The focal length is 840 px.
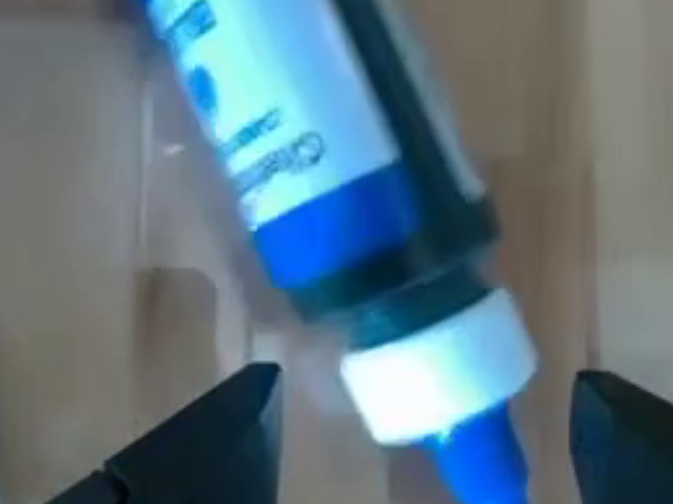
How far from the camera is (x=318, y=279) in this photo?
112 millimetres

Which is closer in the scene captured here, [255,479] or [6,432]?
[255,479]

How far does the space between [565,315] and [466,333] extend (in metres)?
0.050

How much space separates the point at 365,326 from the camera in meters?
0.115

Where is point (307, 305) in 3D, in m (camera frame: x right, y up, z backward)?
(-0.004, -0.007, -0.115)

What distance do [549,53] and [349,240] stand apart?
0.249ft

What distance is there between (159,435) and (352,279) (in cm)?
3.8

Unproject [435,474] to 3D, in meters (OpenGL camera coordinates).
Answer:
(0.018, -0.039, -0.148)

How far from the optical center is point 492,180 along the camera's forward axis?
157 millimetres

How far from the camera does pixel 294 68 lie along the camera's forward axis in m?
0.110

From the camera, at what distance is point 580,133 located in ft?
0.534

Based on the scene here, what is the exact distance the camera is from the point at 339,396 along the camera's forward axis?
145 millimetres

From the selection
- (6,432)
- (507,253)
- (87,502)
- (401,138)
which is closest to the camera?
(87,502)

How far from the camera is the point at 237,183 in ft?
0.384

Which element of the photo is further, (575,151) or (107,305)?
(575,151)

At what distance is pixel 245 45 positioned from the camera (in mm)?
111

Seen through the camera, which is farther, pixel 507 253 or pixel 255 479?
pixel 507 253

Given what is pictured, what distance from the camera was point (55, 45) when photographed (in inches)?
5.56

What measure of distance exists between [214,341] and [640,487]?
0.077 metres

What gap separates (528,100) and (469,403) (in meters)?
0.071

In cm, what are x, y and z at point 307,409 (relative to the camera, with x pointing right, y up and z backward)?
(-0.5, -2.7, -14.4)

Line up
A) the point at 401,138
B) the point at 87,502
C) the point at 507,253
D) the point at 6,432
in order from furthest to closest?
the point at 507,253
the point at 6,432
the point at 401,138
the point at 87,502

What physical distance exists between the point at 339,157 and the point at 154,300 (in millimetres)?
47
